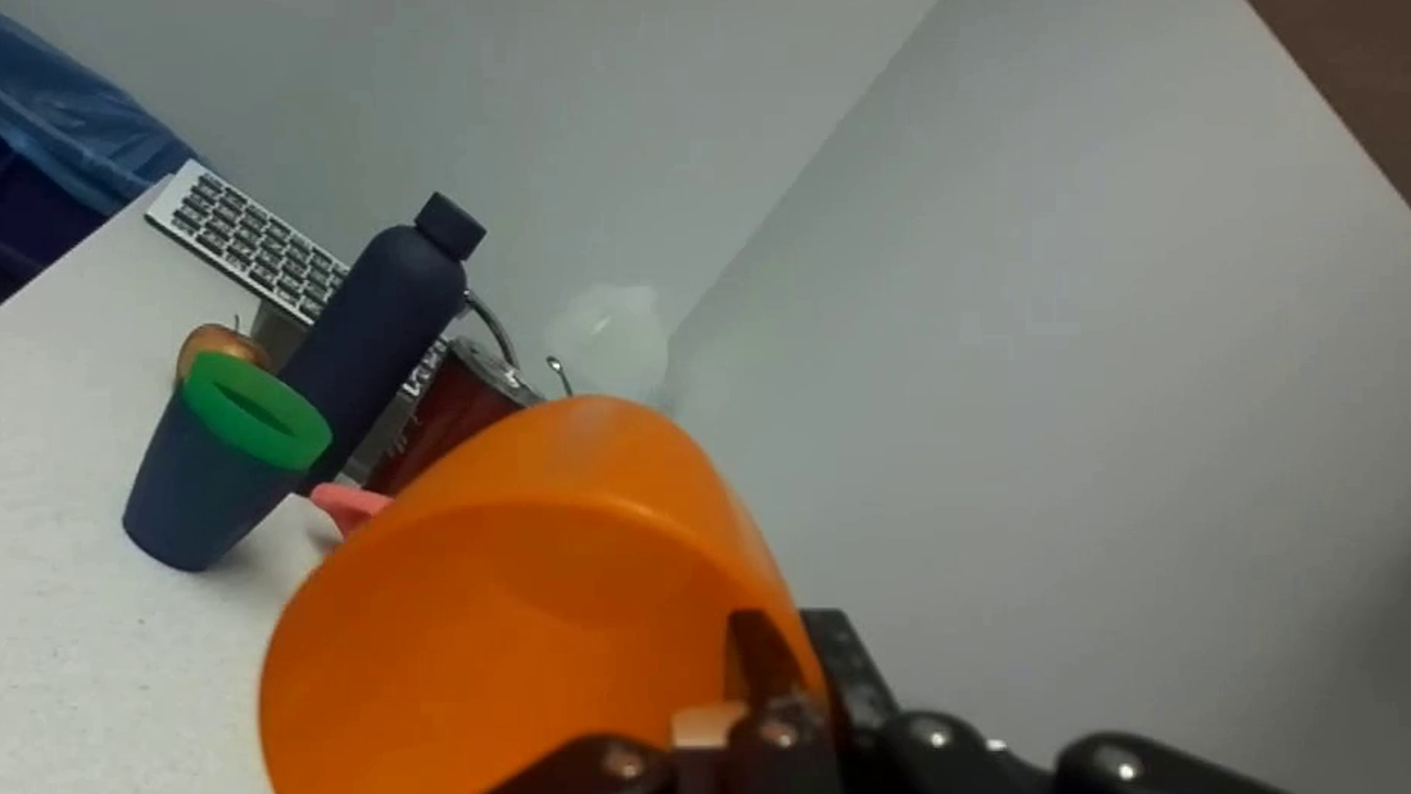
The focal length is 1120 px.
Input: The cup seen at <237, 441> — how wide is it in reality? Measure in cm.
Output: 7 cm.
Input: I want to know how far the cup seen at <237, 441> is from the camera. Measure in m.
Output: 0.54 m.
